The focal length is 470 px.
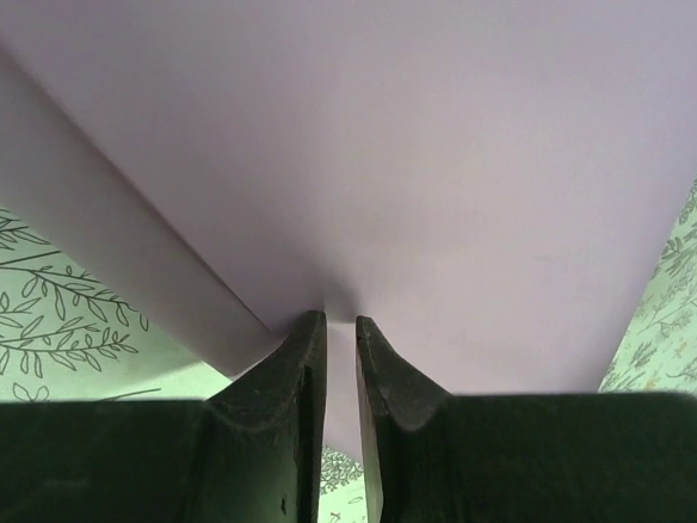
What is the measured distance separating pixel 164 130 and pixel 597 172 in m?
0.176

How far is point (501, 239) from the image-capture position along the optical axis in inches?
7.15

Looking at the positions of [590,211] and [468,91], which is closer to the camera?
[468,91]

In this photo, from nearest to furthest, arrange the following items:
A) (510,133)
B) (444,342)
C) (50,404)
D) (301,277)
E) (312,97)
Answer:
(50,404) → (312,97) → (301,277) → (510,133) → (444,342)

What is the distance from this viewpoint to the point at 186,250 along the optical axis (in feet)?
0.391

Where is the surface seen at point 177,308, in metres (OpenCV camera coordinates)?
(-0.046, 0.013, 0.125)

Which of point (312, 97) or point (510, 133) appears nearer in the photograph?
point (312, 97)

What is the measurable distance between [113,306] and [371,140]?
8.1 cm

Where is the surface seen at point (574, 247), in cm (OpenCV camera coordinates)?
(10.2, -0.6, 21.3)

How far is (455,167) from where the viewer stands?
15.2 cm

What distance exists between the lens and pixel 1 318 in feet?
0.337

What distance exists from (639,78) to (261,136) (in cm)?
16.2

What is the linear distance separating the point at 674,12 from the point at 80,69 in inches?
8.33

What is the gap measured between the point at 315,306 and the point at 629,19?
0.506 ft

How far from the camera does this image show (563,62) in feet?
0.526

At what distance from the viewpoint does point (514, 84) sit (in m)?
0.152

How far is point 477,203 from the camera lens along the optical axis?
16.6cm

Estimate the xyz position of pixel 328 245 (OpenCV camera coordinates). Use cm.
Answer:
(-0.6, -0.5, 14.0)

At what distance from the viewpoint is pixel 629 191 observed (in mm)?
221

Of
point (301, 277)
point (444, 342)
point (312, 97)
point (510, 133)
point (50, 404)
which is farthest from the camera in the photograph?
point (444, 342)

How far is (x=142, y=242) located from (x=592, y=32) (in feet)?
0.531

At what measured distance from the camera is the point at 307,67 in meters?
0.113

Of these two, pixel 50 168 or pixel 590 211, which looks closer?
pixel 50 168
